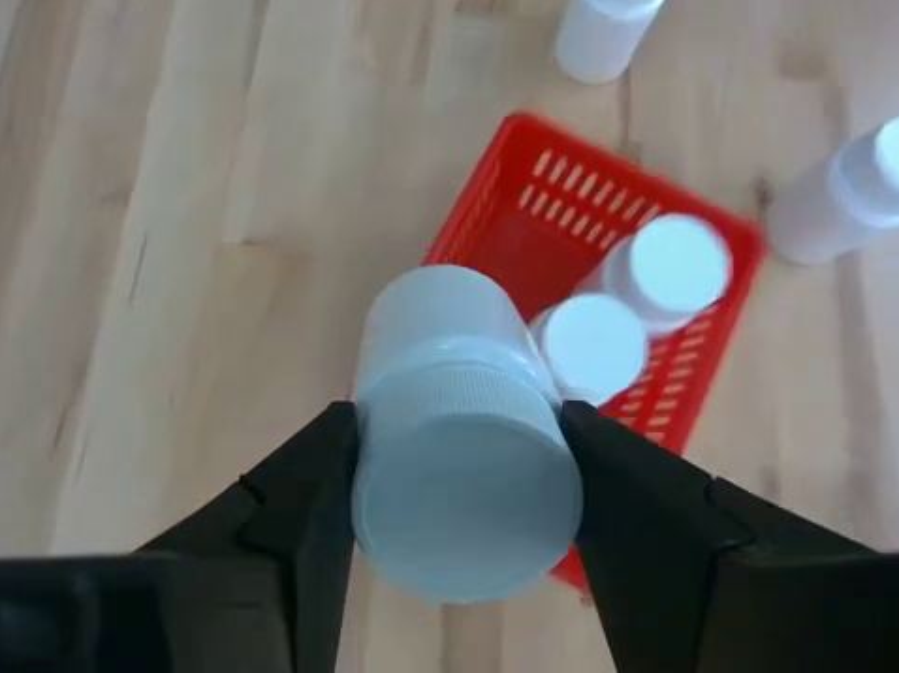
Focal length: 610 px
ok so the white bottle seen at (862, 192) and the cap seen at (465, 504), which one is further away from the camera in this shot -> The white bottle
Estimate the real-world distance between the cap seen at (465, 504) and the basket seen at (557, 200). -> 8.1 in
I'm wondering whether the cap seen at (465, 504) is less wide than 3.1 in. -> Yes
The basket seen at (557, 200) — depth? -> 10.6 in
